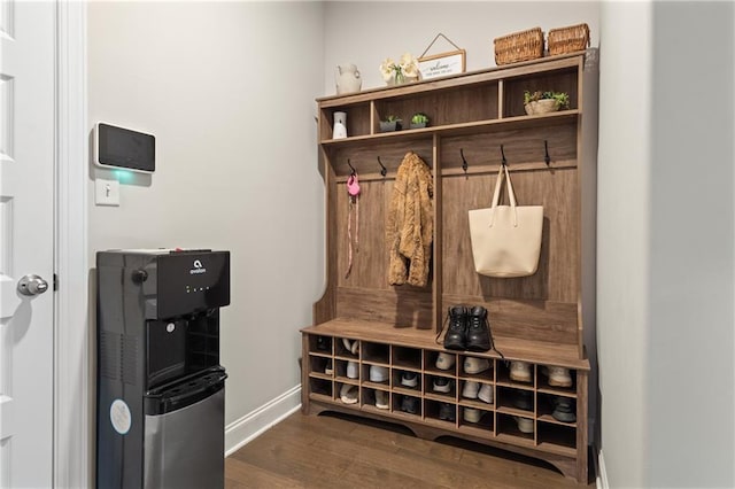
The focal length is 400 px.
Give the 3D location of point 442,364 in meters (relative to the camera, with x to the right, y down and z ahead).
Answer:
(0.39, 0.63, 2.09)

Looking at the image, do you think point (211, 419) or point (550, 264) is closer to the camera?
point (211, 419)

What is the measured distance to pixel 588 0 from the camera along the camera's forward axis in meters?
2.14

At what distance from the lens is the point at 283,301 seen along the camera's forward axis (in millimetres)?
2398

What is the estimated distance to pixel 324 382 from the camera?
2.52m

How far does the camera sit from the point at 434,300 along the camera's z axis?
2.34 metres

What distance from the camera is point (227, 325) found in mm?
1989

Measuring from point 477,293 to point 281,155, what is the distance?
1.42 m

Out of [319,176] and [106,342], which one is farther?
[319,176]

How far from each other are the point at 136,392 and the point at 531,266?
5.97 feet

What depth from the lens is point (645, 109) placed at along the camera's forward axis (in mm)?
693

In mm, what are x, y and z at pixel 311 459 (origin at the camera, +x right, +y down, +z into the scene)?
(-268, 1037, 1929)

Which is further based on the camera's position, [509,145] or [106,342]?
[509,145]

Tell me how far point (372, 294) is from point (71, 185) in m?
1.73

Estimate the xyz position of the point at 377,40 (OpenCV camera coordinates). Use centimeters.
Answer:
(7, -136, 268)

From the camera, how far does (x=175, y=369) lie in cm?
143

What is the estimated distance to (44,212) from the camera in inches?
52.3

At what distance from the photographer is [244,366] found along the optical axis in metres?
2.10

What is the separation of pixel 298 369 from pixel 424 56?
2.11m

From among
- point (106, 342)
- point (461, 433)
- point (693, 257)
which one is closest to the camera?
point (693, 257)

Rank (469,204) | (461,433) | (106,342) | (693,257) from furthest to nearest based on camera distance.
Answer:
(469,204) → (461,433) → (106,342) → (693,257)

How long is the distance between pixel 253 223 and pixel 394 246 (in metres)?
0.81

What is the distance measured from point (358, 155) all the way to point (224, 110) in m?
0.96
